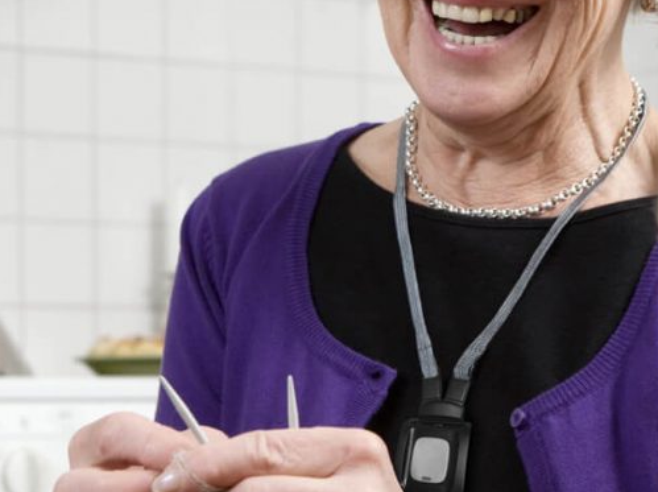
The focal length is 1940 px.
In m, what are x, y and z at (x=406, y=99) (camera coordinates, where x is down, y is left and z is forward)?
(-0.27, -0.14, 3.52)

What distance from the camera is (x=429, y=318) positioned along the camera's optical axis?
1263 millimetres

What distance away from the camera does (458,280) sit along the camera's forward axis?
1.27 meters

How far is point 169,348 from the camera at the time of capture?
1.36 metres

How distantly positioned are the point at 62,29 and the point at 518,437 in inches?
83.2

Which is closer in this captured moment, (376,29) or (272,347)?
(272,347)

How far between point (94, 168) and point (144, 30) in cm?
25

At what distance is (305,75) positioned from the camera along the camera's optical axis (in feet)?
11.2

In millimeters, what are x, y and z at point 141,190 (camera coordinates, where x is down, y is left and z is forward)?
(-92, 310, 3224)

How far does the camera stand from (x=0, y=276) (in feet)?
10.1

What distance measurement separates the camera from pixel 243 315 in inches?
51.3

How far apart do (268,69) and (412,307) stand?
2.15 meters

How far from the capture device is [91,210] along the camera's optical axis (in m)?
3.18

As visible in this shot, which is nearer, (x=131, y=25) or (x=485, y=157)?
(x=485, y=157)

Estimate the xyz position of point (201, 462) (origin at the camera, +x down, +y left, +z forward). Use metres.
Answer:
(0.09, 0.05, 0.80)

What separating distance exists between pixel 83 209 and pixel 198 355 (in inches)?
73.2

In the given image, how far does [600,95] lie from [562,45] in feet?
0.26

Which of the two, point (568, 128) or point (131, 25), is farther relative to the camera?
point (131, 25)

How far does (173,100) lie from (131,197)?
185 millimetres

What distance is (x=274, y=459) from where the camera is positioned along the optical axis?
0.80 meters

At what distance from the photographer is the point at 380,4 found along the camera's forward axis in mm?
1268
